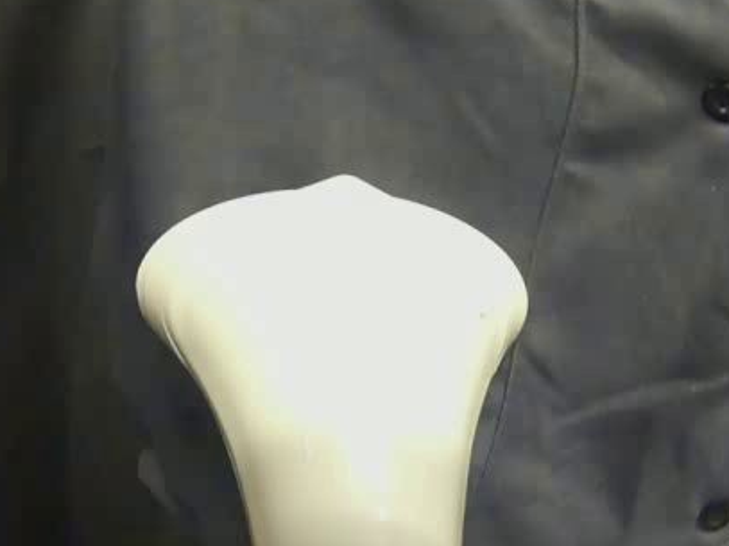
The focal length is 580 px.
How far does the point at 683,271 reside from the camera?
21.0 centimetres

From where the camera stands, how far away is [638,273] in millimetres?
212

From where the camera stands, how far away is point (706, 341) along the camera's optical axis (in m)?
0.211

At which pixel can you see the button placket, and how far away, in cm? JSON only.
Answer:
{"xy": [728, 224], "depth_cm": 20.6}

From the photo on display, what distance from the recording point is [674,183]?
0.678ft

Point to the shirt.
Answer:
[351,9]

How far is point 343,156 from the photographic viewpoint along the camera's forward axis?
214mm

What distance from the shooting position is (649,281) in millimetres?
211

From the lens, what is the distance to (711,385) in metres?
0.212

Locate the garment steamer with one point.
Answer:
[343, 457]

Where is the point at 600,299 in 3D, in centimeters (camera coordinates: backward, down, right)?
(-21.3, 0.8, 9.1)

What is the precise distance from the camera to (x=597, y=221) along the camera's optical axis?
0.688 ft
